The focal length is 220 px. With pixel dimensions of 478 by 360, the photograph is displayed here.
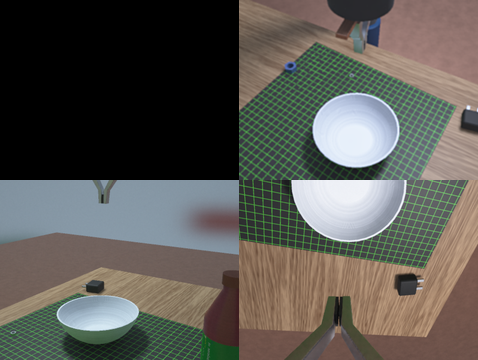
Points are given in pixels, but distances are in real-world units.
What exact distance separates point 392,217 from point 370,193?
0.196ft

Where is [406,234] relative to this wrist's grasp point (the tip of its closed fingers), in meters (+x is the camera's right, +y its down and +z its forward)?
(0.104, -0.089, 0.267)

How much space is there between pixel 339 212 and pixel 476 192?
0.236 m

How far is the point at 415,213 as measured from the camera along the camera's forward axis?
0.386m

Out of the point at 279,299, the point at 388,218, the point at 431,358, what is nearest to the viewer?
the point at 388,218

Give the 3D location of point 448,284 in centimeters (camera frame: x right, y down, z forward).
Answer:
(20.7, 3.3, 49.6)

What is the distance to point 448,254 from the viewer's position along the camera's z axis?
44.4cm

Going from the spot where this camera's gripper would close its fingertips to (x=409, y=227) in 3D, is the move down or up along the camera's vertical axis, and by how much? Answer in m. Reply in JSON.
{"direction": "up", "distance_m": 0.100}

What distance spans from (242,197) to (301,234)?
0.110 meters

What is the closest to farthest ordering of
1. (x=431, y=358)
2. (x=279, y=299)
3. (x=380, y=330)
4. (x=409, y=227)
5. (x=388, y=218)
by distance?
(x=388, y=218)
(x=409, y=227)
(x=279, y=299)
(x=380, y=330)
(x=431, y=358)

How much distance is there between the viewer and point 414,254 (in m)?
0.439

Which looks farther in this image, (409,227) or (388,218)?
(409,227)

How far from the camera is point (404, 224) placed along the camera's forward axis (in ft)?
1.302

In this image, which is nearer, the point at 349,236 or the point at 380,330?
the point at 349,236

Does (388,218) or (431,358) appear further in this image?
(431,358)

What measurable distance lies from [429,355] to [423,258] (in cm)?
219.2

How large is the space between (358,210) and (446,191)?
152mm

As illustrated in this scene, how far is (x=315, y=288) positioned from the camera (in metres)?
0.478

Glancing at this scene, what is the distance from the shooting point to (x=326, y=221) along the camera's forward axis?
354mm

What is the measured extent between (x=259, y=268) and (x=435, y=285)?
0.384 metres

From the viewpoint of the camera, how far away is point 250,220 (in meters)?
0.374

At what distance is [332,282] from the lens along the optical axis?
471mm

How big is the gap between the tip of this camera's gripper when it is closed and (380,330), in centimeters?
46.5

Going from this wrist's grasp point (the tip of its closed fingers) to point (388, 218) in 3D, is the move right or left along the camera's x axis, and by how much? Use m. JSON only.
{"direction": "right", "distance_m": 0.060}

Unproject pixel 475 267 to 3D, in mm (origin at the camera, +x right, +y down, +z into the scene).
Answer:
(877, -18, 1622)

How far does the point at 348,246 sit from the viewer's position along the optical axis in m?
0.419

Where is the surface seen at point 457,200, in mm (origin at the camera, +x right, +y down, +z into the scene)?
(172, -121, 376)
